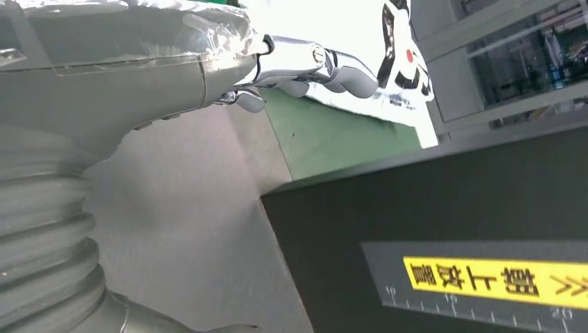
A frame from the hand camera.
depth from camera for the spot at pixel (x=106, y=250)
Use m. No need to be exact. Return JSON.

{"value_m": 0.18}

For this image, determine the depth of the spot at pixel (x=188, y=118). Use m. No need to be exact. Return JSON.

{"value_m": 0.23}

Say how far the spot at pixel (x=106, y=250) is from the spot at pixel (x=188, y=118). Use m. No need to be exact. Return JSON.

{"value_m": 0.11}

